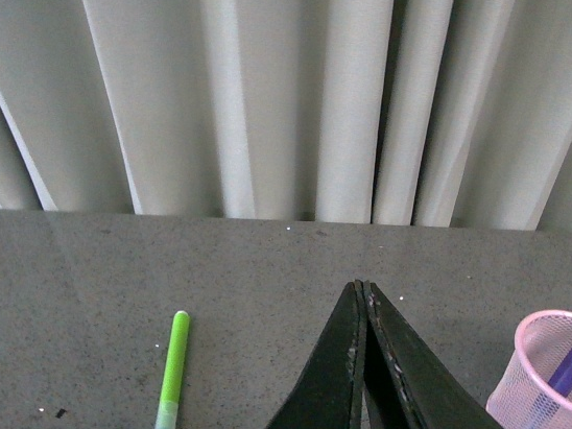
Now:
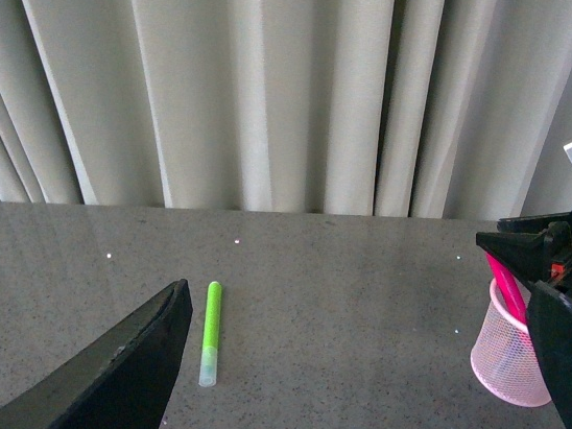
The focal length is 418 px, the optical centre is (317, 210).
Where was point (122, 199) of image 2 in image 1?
[86, 204]
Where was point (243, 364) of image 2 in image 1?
[208, 422]
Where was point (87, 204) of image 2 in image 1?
[45, 209]
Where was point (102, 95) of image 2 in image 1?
[53, 86]
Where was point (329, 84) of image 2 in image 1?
[320, 73]
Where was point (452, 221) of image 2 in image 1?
[461, 231]
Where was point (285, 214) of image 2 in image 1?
[270, 222]
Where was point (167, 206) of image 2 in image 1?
[137, 212]
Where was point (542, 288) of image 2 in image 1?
on the gripper
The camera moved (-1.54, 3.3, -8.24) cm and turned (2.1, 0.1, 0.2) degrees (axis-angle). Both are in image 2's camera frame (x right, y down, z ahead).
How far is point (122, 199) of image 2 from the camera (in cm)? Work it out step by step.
Same point in image 1: (86, 204)
Lens distortion: small
Corrected for the turn = (86, 204) rotated by (-2.1, -0.1, -0.2) degrees = (85, 220)
Shift in x = 85 - 122 = -37 px
Pixels from centre = 85 - 317 = -232 px
Depth = (focal length * move right - pixels from centre * move ahead) / shift = (418 * (-1.54) - (-232) * (-8.24)) / (-37) = (-643.72 - 1911.68) / (-37) = -2555.4 / (-37) = 69.1 cm
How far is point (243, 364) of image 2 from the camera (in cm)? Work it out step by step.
Same point in image 1: (208, 422)
Lens distortion: small
Corrected for the turn = (208, 422) rotated by (-2.1, -0.1, -0.2) degrees = (206, 442)
Shift in y = 442 - 364 = 78 px
Pixels from centre = 442 - 210 = 232 px
Depth = (focal length * move down - pixels from centre * move ahead) / shift = (418 * 3.3 - 232 * (-8.24)) / 78 = (1379.4 - (-1911.68)) / 78 = 3291.08 / 78 = 42.2 cm
